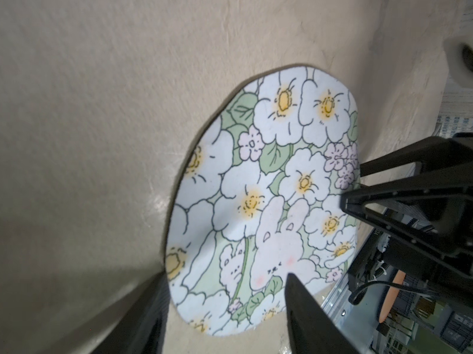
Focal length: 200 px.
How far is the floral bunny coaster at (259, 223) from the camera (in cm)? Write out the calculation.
Physical span ≈ 16.0 cm
Opposite edges: (257, 324), (268, 74)
Span in the image = √((268 - 257)² + (324 - 74)²) = 250 px
Depth = focal length × physical span / span in the image = 200 × 16.0 / 250 = 12.8 cm
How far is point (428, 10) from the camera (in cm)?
21.1
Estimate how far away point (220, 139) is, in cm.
9.0
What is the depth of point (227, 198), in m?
0.099
